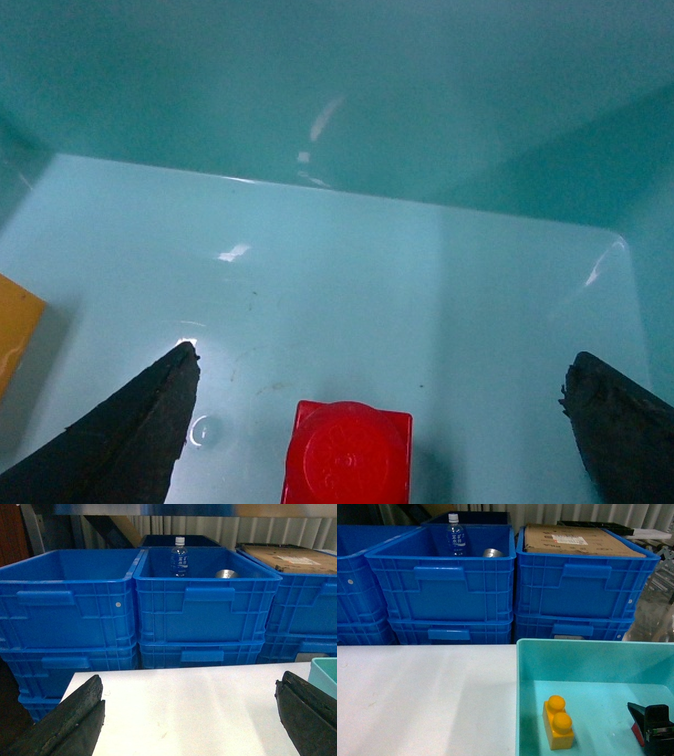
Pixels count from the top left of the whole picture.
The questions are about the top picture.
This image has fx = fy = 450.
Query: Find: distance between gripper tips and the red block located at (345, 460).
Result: 2.2 cm.
